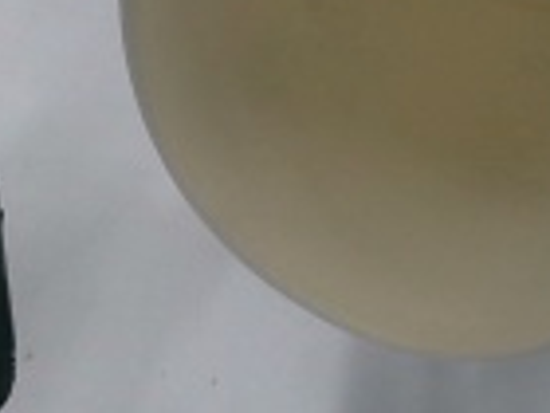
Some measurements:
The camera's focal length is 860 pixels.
- depth difference (point (104, 60) farther than point (316, 352)): 10.0 cm
- measured distance point (147, 222) to point (115, 348): 5.5 cm
- range to point (178, 336): 23.3 cm
